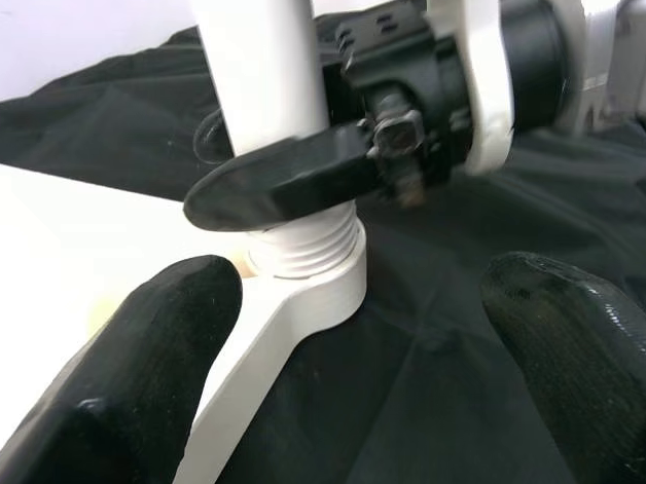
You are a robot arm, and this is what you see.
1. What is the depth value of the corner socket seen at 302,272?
around 19.7 centimetres
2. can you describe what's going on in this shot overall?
a white post with a ribbed lower end stands in a rounded white fitting, with a black and white mechanical arm or gripper reaching across in front of it. two dark, rounded gripper fingers come in from the bottom corners. wrinkled black material covers much of the background, with a bright white surface on the left.
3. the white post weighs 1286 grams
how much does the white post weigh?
1286 grams
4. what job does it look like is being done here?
probably assembling or handling a white post and fitting
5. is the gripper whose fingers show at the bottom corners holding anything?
no, nothing between its fingers
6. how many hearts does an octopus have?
three
